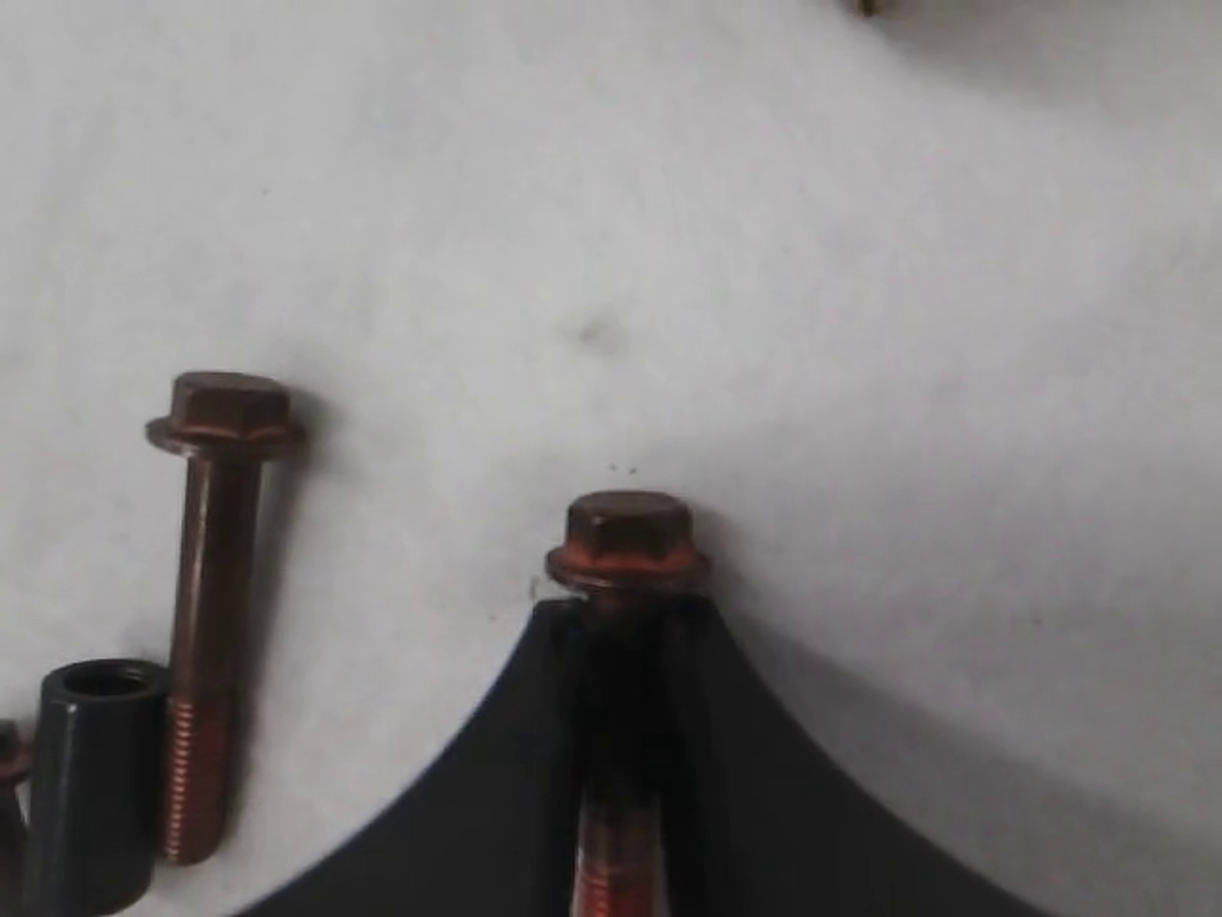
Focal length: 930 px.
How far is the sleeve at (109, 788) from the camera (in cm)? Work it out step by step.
Real span ≈ 2.0 cm
Edges: (29, 784), (162, 792)
Span in the image = √((162 − 29)² + (792 − 784)²) = 133 px
Distance = focal length × real span / span in the image = 930 × 2.0 / 133 = 14.0 cm
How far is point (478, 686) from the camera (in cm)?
13.0
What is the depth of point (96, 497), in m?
0.15
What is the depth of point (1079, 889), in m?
0.11
